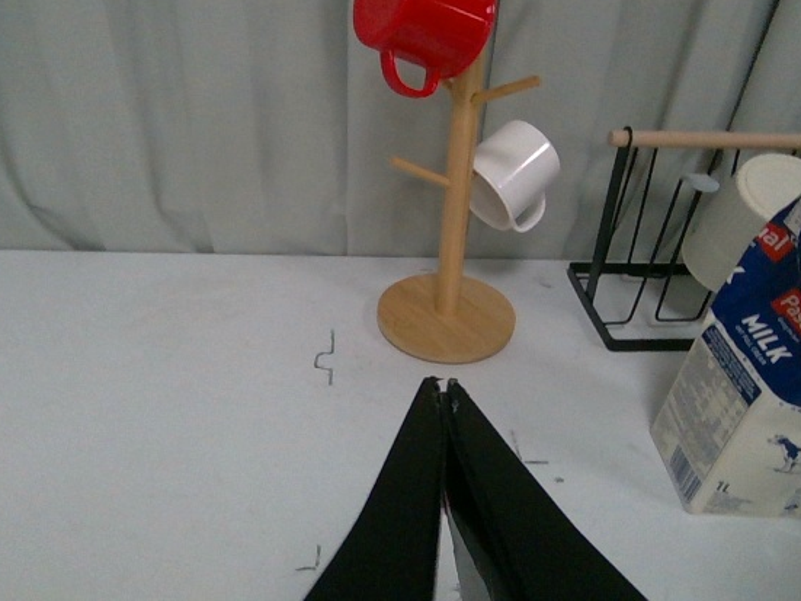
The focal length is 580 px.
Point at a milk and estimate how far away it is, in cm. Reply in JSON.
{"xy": [762, 368], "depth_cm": 32.2}
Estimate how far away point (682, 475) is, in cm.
37.9
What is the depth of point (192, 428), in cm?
42.7
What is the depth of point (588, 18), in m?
0.47
